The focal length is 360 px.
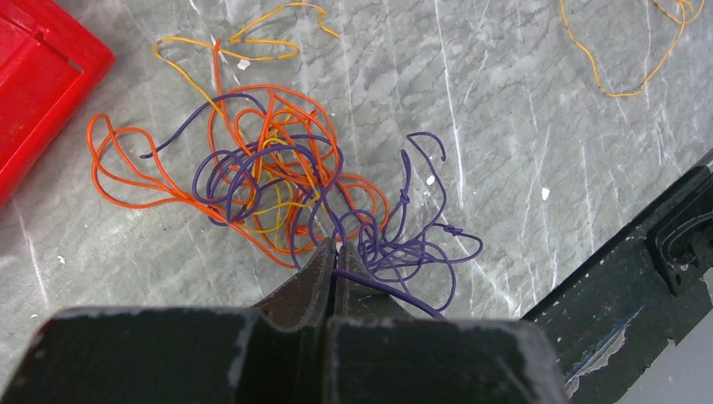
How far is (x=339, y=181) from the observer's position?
23.2cm

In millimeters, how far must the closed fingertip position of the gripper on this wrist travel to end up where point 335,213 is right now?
85

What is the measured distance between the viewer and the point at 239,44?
213 millimetres

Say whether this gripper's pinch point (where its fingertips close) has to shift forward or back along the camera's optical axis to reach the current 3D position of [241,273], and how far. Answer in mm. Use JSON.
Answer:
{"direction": "forward", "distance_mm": 64}

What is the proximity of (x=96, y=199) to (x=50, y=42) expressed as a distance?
3.04 inches

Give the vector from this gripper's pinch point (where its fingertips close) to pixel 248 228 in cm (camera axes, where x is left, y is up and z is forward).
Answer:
(5.7, 0.3, 6.4)

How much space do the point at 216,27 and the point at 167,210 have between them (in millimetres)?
109

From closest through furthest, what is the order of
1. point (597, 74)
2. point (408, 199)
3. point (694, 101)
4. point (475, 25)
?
point (408, 199) < point (475, 25) < point (597, 74) < point (694, 101)

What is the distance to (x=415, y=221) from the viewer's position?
252mm

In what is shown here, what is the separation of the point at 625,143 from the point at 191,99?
0.359 metres

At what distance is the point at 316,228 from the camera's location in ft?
0.749

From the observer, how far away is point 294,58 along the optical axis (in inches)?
8.82

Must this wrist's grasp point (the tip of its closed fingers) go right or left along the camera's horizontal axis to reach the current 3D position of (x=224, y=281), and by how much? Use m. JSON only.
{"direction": "left", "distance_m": 0.070}

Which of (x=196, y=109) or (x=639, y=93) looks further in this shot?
(x=639, y=93)

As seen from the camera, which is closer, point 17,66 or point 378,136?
point 17,66

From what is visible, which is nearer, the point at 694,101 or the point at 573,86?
the point at 573,86

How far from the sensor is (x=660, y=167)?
1.119 feet

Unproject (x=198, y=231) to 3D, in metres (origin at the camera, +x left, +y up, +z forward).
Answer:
(0.089, -0.016, 0.206)

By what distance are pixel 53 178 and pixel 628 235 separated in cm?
42.9

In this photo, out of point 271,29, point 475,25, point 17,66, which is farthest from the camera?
point 475,25

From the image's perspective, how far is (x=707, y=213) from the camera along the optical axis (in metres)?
0.346

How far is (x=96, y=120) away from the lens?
0.620ft

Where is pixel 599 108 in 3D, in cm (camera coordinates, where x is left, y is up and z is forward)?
(-21.3, 8.3, 31.3)

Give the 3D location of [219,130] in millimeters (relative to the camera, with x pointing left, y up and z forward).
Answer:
(79, 43, 209)

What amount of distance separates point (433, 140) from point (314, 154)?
9.0cm

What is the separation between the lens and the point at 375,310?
79 millimetres

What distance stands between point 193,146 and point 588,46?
0.326 m
